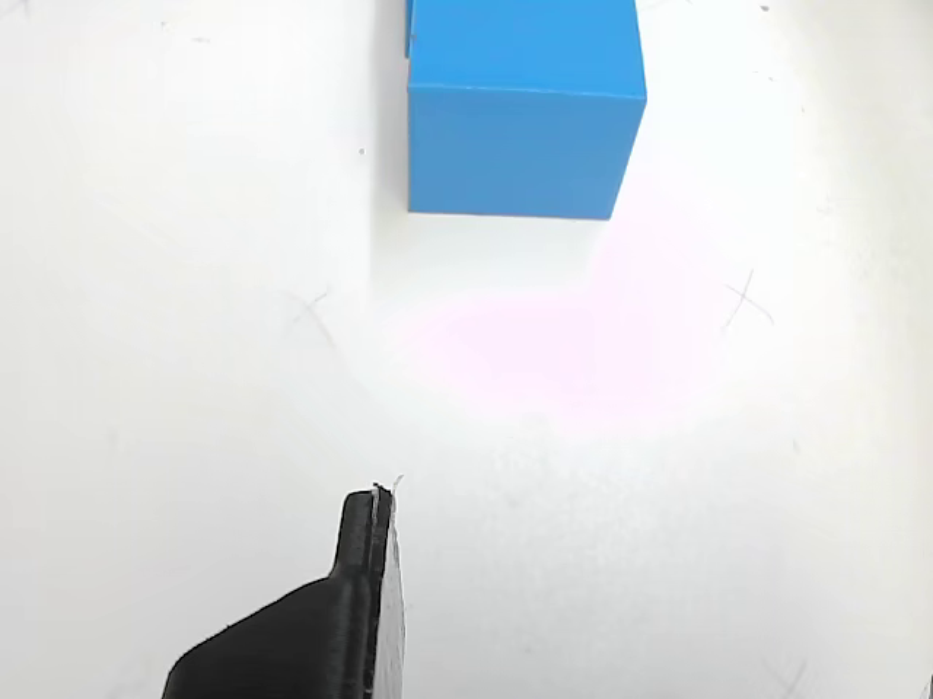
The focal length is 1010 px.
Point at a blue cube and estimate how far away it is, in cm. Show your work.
Position in the image: (526, 88)
Opposite edges: (408, 109), (643, 109)
Size in the image = 643 - 408 = 235 px
True size ≈ 5.1 cm
Depth = focal length * true size / size in the image = 1010 * 5.1 / 235 = 21.9 cm
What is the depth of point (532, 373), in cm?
23.7
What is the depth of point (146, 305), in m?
0.24
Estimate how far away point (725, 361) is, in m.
0.24
